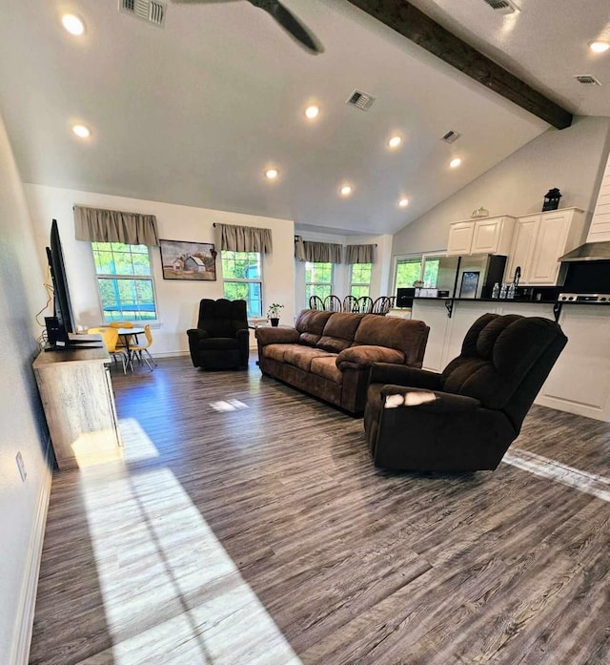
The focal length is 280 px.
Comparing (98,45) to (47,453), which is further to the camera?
(98,45)

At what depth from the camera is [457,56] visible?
308 cm

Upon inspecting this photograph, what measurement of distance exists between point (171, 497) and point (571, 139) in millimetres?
6847

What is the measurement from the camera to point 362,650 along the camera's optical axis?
1005mm

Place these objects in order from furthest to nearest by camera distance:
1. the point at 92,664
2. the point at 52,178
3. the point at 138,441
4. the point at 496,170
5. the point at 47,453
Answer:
the point at 496,170 → the point at 52,178 → the point at 138,441 → the point at 47,453 → the point at 92,664

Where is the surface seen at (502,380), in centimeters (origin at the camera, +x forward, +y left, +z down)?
(172, -120, 29)

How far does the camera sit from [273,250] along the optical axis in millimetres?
5965

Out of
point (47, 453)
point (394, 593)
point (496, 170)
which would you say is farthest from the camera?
point (496, 170)

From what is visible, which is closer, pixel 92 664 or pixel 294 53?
pixel 92 664

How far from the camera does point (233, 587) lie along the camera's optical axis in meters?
1.21

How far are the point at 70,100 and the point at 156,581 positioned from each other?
14.2 feet

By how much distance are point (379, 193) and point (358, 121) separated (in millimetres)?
1853

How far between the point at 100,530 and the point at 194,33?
3918 millimetres

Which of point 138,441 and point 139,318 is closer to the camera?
point 138,441

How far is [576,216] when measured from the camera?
167 inches

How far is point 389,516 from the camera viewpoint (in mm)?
1594

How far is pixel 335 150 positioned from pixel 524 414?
13.8 feet

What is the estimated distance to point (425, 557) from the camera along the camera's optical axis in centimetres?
136

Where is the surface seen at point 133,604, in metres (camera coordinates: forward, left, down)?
(1.13, 0.68, 1.08)

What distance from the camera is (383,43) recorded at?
2.91 m

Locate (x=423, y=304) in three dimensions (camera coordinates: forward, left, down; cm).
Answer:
(423, -176, -41)

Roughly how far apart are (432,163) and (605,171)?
2.27m

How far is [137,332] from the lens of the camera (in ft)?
13.3
